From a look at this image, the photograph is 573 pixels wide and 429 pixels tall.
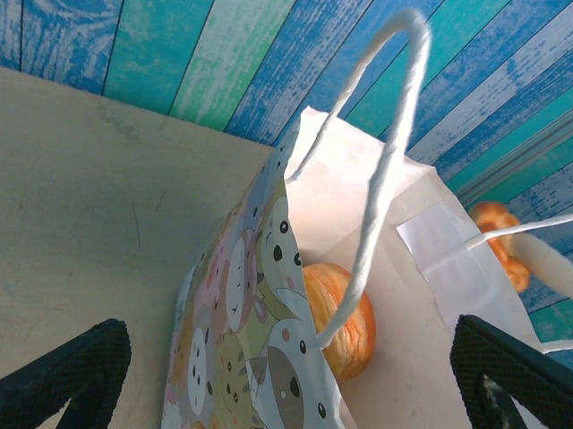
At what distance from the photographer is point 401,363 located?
252mm

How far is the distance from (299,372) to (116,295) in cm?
28.5

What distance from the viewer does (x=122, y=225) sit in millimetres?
392

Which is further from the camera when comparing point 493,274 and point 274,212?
point 493,274

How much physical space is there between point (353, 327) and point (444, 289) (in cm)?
6.9

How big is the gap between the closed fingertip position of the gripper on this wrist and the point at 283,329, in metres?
0.043

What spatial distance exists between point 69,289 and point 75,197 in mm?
107

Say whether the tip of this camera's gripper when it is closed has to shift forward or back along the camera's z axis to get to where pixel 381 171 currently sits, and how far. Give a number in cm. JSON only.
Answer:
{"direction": "back", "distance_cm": 3.8}

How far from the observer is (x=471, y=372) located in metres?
0.086

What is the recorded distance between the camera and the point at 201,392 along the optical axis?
203mm

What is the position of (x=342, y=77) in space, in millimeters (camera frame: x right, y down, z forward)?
(88, -223, 564)

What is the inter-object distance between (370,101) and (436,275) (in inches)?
17.36

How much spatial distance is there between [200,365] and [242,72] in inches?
17.01

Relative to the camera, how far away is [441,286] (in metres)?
0.242

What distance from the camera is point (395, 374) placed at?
25.4 centimetres

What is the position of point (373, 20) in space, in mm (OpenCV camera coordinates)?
(122, -277, 493)

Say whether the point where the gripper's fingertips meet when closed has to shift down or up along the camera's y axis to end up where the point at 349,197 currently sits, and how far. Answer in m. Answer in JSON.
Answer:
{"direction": "up", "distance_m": 0.046}

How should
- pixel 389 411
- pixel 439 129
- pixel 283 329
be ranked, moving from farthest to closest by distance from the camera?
1. pixel 439 129
2. pixel 389 411
3. pixel 283 329

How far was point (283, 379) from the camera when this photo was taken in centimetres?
13.3

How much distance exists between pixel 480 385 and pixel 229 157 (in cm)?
50.5

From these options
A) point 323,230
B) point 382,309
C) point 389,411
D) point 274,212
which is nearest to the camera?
point 274,212

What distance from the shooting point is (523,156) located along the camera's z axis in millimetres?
796

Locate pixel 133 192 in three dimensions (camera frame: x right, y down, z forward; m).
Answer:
(-0.188, -0.027, 0.425)

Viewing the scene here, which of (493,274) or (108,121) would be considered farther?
(108,121)

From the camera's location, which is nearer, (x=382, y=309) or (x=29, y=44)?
(x=382, y=309)

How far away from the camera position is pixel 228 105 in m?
0.561

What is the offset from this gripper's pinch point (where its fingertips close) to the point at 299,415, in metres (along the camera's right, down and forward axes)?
(0.003, 0.038, 0.028)
